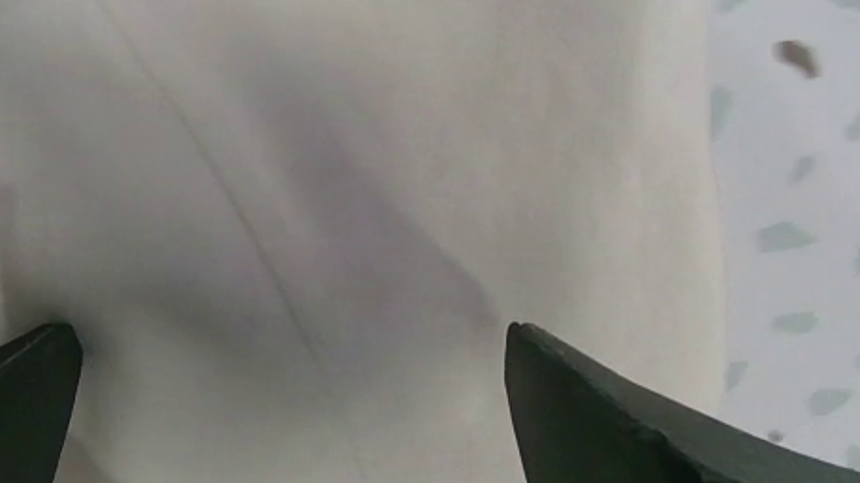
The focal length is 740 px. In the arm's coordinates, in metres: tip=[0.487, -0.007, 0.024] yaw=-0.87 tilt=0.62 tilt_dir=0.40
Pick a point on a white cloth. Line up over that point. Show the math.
White cloth: pixel (305, 98)
Spot straight below the gripper: (279, 320)
Offset right in the image ≈ 0.006 m
Offset up in the image ≈ 0.047 m
Image right, in the arm's axes = (cos(yaw), sin(yaw)) = (cos(-0.87), sin(-0.87)) = (0.645, -0.764)
Image up, in the arm's axes = (-sin(yaw), cos(yaw)) = (0.764, 0.645)
Move = offset right × image right + offset up × image up = 0.006 × (0.645, -0.764) + 0.047 × (0.764, 0.645) = (0.040, 0.026) m
New position = tip + move = (0.487, -0.007) + (0.040, 0.026) = (0.527, 0.019) m
Distance to move = √(0.040² + 0.026²) = 0.048 m
Already lined up (within 0.02 m)? 0.048 ≥ 0.02, so no
